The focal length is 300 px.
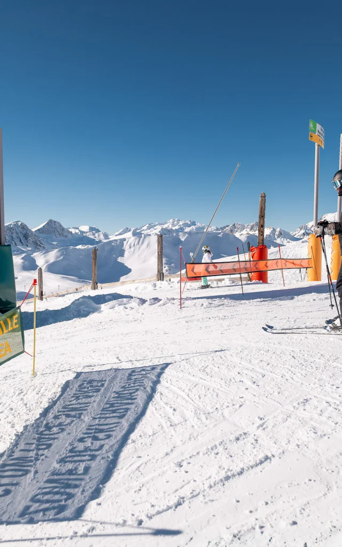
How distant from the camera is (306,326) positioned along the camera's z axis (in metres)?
5.26

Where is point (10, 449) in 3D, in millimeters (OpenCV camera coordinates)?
(-1254, 1375, 2316)

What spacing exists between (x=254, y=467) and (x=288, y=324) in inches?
155

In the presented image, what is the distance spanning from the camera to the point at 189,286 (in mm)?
11594

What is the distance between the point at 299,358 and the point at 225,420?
69.0 inches

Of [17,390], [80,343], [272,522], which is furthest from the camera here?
[80,343]

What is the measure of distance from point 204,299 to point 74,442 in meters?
5.90

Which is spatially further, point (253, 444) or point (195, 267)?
point (195, 267)

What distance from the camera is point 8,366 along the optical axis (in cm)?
485

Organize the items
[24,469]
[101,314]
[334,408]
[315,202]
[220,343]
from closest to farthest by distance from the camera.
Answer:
1. [24,469]
2. [334,408]
3. [220,343]
4. [101,314]
5. [315,202]

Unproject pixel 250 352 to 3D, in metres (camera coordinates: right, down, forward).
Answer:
(1.11, 1.10, 4.11)

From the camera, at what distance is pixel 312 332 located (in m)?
4.85

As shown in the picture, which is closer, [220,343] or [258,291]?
[220,343]

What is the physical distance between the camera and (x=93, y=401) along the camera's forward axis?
3000 mm

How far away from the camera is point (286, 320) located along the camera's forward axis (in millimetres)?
5844

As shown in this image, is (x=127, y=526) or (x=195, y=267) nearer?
(x=127, y=526)

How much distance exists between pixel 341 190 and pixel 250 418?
3516mm

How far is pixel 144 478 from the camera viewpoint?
1.97 metres

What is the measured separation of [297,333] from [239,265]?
15.2 feet

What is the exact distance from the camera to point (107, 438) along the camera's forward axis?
7.88 ft

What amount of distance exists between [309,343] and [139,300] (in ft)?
16.9

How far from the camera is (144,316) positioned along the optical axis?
24.0 feet

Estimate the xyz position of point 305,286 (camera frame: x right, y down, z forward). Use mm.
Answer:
(4158, 389, 9180)
